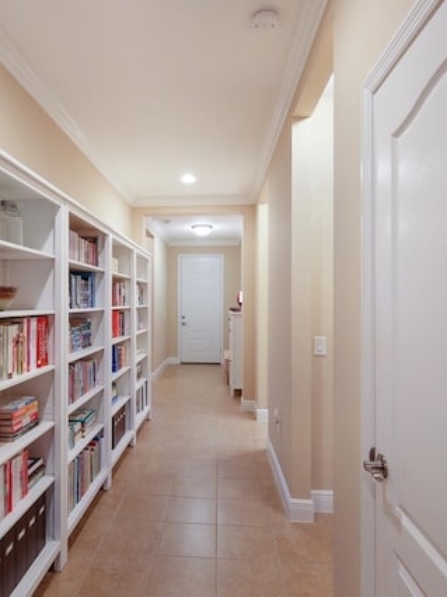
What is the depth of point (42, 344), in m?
1.83
